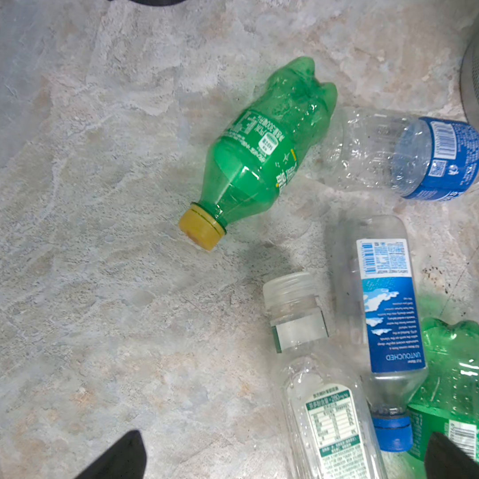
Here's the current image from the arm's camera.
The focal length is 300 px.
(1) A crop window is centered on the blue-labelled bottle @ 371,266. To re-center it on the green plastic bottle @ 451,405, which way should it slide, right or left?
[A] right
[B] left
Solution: A
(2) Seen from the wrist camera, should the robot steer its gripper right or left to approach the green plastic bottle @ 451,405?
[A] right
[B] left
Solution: A
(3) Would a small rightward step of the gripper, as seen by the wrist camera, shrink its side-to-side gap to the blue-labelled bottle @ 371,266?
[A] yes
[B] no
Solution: A
